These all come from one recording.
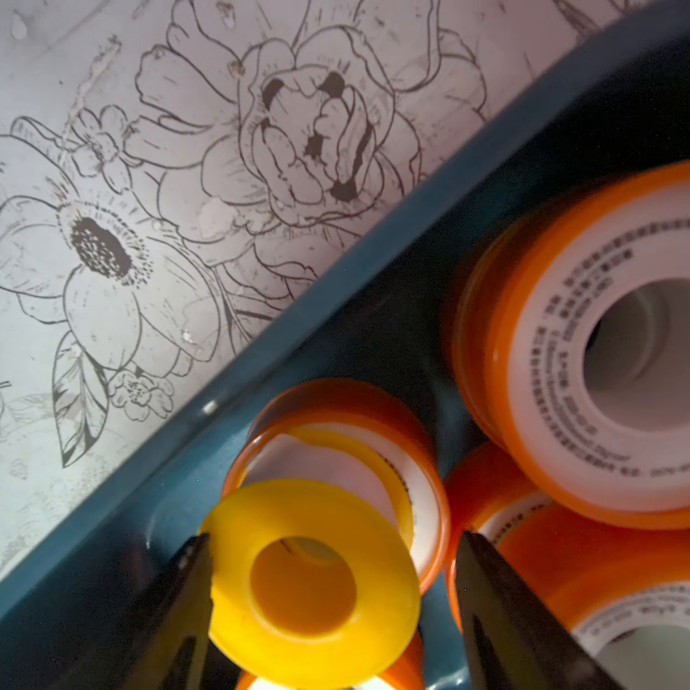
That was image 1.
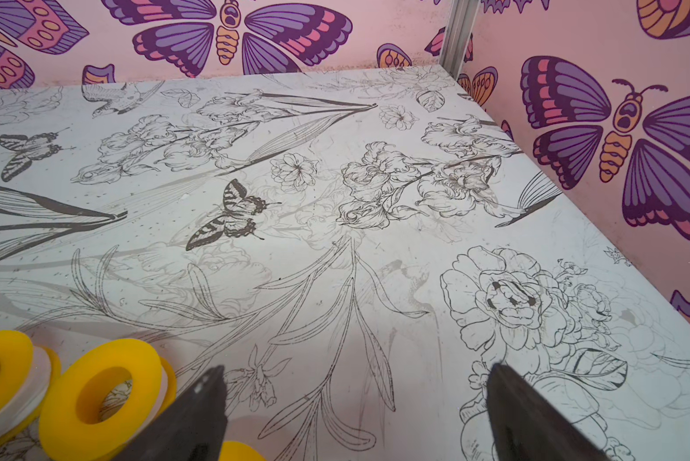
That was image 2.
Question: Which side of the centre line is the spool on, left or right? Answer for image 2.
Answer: left

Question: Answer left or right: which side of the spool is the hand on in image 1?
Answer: left

